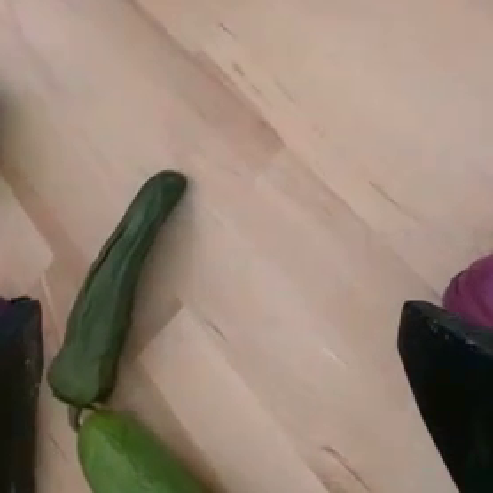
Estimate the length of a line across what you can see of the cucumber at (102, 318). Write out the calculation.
Real size ≈ 12.3 cm
Endpoints: (71, 406), (155, 175)
Size in pixels = sqrt((155 - 71)^2 + (406 - 175)^2) = 246 px
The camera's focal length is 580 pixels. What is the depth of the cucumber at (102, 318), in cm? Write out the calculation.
Distance = focal length * real size / size in pixels = 580 * 12.3 / 246 = 29.0 cm
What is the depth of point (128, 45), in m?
0.33
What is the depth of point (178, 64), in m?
0.31
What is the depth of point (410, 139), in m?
0.24
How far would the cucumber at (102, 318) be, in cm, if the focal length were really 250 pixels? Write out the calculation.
Distance = focal length * real size / size in pixels = 250 * 12.3 / 246 = 12.5 cm
